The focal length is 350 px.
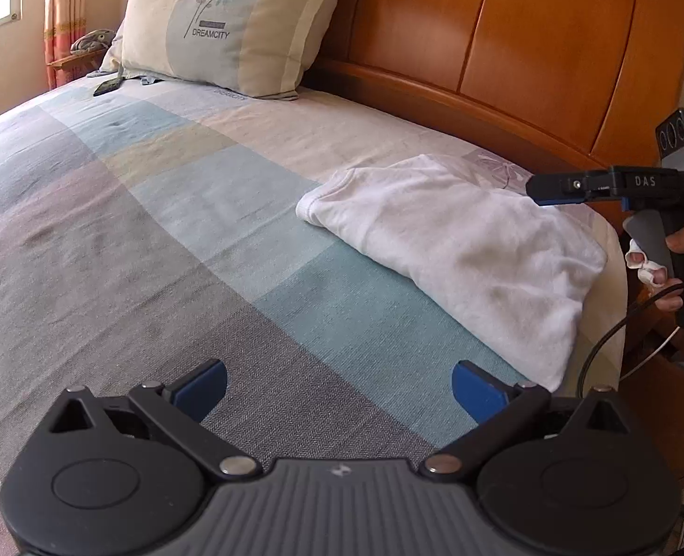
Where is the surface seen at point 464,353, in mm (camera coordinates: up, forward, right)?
(-56, 245, 92)

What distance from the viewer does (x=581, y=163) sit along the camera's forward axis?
0.449 m

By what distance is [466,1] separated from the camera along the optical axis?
446 millimetres

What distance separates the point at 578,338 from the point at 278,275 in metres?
0.276

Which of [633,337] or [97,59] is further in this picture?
[97,59]

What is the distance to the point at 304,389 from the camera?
0.698 ft

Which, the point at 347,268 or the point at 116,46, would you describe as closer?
the point at 347,268

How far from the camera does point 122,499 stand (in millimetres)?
44

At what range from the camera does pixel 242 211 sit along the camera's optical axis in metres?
0.337

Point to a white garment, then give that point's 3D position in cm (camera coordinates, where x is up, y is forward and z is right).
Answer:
(457,245), at (2.8, 28.7, 9.8)

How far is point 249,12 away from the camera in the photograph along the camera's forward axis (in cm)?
49.7

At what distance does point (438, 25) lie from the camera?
498mm

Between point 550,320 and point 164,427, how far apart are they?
0.922 ft

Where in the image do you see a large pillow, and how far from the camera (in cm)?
[222,25], 52.2 cm

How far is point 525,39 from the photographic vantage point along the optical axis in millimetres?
421

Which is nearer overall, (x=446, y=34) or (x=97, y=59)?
(x=446, y=34)

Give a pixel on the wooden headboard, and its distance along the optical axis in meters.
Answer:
[508, 43], 0.444 meters

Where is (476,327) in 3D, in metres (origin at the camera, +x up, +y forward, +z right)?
(-0.036, 0.244, 0.099)

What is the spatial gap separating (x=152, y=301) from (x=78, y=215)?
183mm

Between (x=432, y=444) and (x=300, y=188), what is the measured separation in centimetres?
29.3

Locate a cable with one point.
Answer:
[601,344]

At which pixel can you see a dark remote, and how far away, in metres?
[107,86], 0.724 metres
